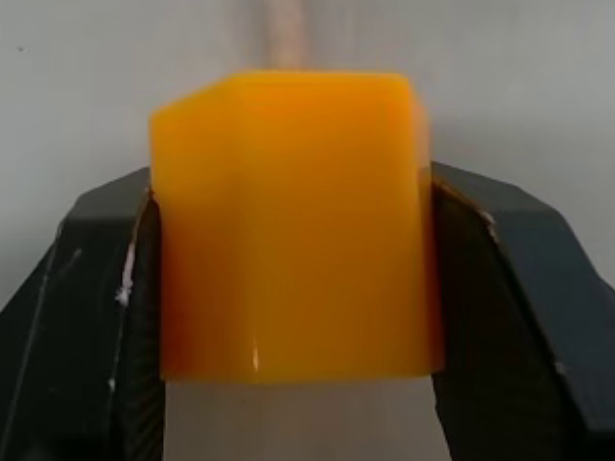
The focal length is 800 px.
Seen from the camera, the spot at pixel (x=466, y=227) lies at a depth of 7.8cm.
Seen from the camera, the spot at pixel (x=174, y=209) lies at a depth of 8.4cm.
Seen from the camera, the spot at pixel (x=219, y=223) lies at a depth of 7.8cm.
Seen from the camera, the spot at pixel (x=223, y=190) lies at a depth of 7.8cm.
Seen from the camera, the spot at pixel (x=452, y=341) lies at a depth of 8.3cm.
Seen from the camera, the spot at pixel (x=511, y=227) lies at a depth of 7.6cm.
